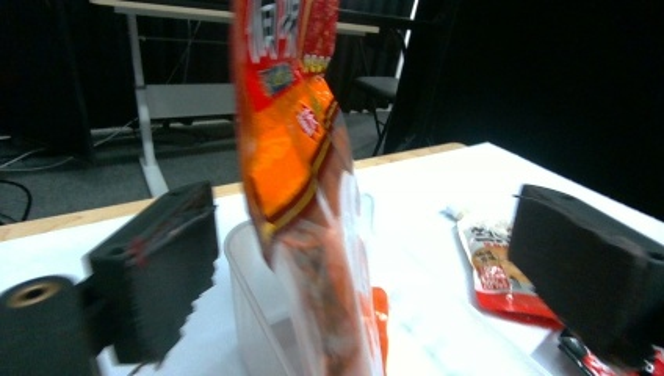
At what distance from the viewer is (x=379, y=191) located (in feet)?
1.496

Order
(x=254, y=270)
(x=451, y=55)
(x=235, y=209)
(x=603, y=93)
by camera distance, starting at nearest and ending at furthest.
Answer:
(x=254, y=270) → (x=235, y=209) → (x=603, y=93) → (x=451, y=55)

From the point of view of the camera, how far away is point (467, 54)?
4.526ft

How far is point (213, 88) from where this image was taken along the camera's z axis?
162.4 centimetres

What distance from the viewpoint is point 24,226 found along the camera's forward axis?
314 millimetres

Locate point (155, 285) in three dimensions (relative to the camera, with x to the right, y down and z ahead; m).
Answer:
(-0.035, 0.019, 0.067)

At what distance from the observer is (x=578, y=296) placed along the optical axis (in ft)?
0.237

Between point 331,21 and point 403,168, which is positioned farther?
point 403,168

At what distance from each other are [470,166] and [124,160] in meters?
1.606

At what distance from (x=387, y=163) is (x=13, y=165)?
1.706 meters

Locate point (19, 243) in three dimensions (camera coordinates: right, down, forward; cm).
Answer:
(-26.5, 4.6, 28.6)

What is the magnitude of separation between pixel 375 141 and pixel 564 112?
1.273m

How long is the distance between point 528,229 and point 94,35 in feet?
6.222

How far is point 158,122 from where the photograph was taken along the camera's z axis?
1.930 m

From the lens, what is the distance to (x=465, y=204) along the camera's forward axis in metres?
0.460

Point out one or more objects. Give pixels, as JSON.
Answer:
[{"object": "orange packet", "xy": [293, 149]}]

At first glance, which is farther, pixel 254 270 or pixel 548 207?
pixel 254 270

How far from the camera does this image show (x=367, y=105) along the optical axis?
107.74 inches
